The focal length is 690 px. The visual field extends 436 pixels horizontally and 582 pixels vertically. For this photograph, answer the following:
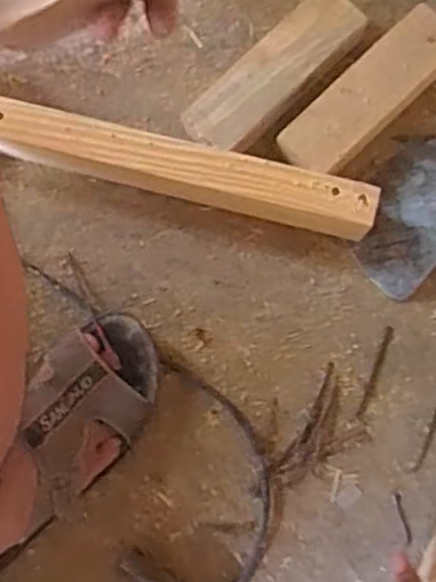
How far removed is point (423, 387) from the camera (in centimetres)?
62.5

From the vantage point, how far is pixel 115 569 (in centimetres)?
61.2

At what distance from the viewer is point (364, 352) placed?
636 mm

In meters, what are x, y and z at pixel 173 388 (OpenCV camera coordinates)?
(-0.041, 0.090, 0.639)

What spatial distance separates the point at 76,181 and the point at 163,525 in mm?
329

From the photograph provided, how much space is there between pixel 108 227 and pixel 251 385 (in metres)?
0.201

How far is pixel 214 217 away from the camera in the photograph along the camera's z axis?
2.138 ft

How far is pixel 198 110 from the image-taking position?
62.7 cm

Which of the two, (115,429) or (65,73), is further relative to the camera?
(65,73)

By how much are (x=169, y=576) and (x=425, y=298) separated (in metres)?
0.337

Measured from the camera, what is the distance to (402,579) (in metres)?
0.539

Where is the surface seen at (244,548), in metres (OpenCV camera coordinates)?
(0.023, 0.224, 0.613)

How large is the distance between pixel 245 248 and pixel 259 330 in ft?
0.256

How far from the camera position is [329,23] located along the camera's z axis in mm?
633

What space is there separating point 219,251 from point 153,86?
17.9 cm

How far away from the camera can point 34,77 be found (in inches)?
26.85

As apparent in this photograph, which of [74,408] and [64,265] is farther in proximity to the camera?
[64,265]

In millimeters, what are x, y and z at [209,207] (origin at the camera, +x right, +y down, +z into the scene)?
(-8, -79, 652)

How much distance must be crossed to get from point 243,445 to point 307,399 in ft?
0.234

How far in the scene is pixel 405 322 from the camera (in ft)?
2.084
